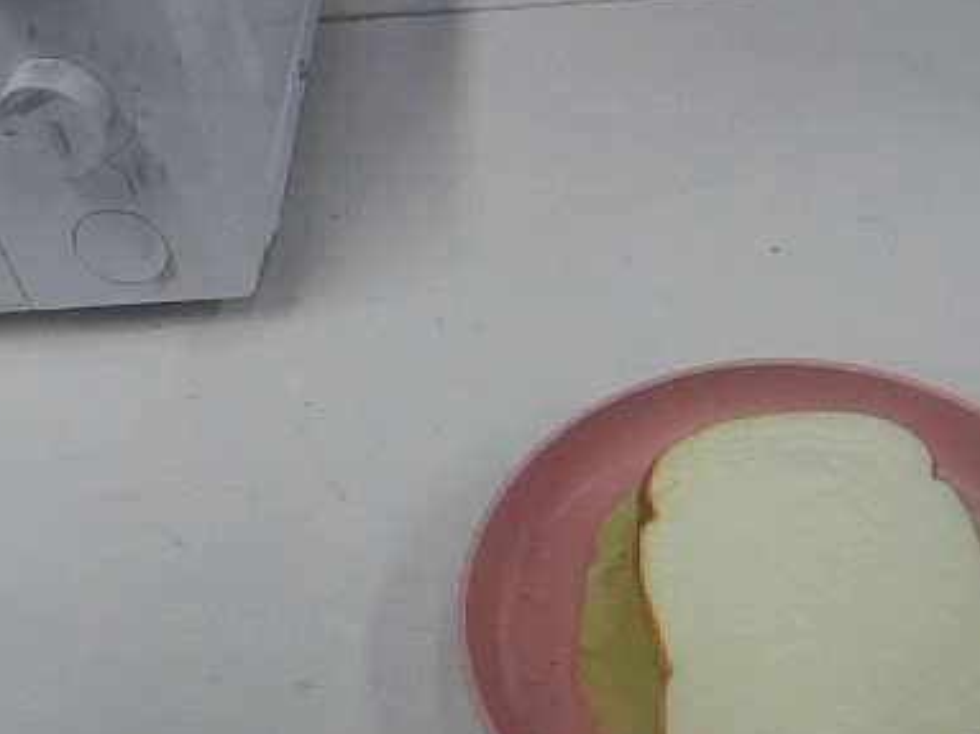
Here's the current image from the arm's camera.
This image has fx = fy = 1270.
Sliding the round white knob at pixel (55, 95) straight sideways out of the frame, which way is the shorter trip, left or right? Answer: left
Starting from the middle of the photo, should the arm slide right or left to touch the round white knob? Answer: left
